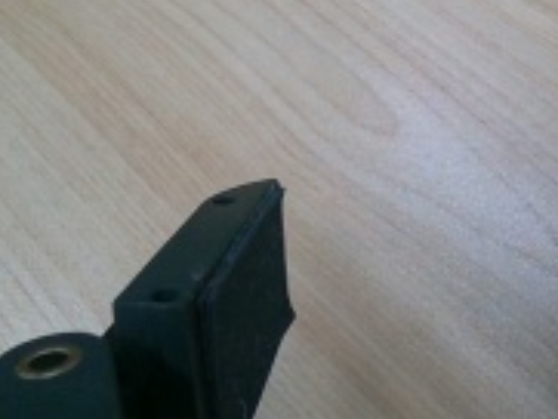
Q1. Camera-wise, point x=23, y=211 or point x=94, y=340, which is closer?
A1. point x=94, y=340

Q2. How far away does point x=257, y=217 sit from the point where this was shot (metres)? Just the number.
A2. 0.090

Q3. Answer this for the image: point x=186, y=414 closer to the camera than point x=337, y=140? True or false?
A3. true

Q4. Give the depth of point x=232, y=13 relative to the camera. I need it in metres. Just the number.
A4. 0.167

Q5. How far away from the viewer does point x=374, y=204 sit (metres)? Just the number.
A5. 0.132

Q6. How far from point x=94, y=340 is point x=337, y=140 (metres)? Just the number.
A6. 0.079

